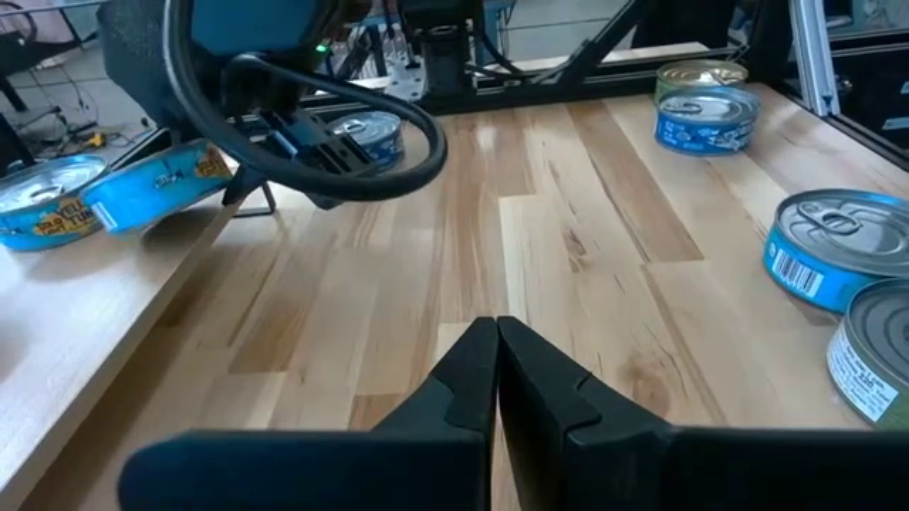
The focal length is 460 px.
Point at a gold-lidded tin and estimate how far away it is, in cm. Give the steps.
Pixel: (689, 73)
Endpoints: (656, 84), (742, 66)
Apparent size = √((742 − 656)² + (84 − 66)²) = 88 px
True size ≈ 9.4 cm
Distance from the camera = focal length × true size / apparent size = 460 × 9.4 / 88 = 49.1 cm
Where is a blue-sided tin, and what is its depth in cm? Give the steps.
Pixel: (181, 175)
Endpoints: (143, 159), (169, 213)
Apparent size = √((169 − 143)² + (213 − 159)²) = 60 px
True size ≈ 3.5 cm
Distance from the camera = focal length × true size / apparent size = 460 × 3.5 / 60 = 26.8 cm
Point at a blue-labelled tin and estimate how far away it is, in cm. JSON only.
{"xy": [838, 239], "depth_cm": 25.6}
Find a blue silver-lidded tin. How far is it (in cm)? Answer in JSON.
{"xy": [374, 127], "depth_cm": 46.8}
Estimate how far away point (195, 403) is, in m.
0.257
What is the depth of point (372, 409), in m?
0.241
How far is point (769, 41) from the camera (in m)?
0.495
